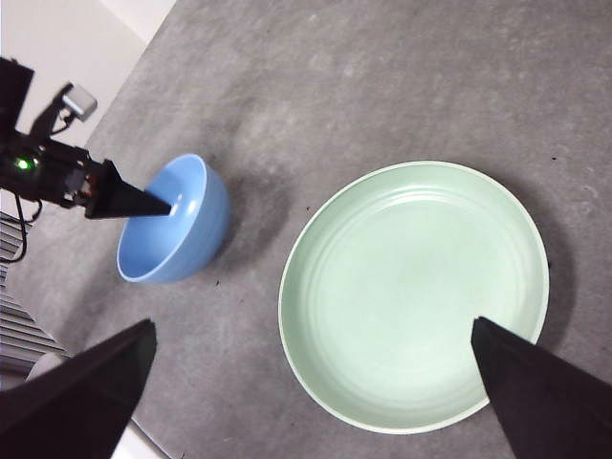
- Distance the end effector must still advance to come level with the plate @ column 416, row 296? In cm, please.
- 17.5 cm.
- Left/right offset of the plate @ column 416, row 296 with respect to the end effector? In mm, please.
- Right 75 mm.
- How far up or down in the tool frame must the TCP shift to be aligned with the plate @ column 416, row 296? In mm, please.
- Down 91 mm.
